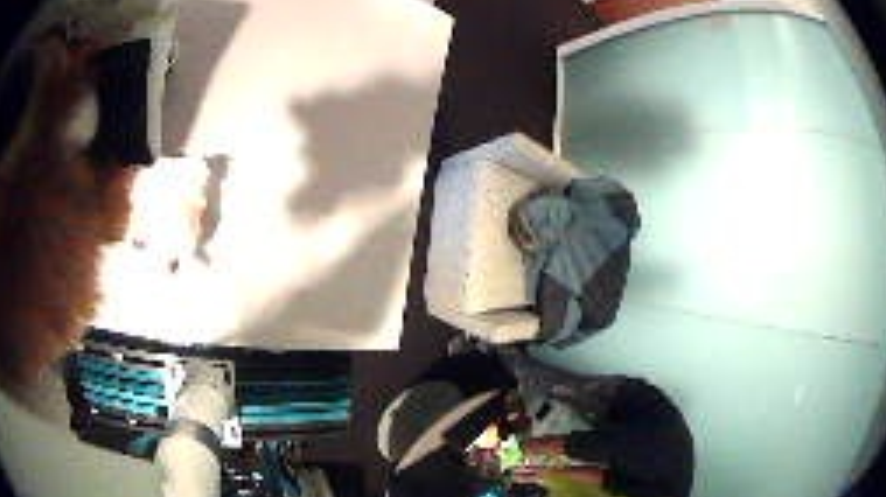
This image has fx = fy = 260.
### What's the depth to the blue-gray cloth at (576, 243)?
115.3 cm

